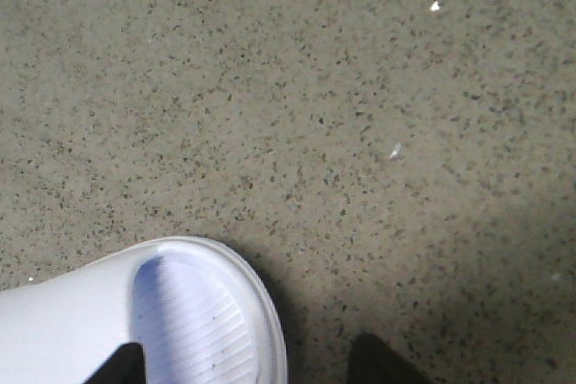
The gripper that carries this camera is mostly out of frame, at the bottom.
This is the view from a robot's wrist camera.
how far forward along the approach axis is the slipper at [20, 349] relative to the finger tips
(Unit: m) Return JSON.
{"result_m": 0.07}
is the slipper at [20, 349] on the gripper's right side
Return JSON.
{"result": false}
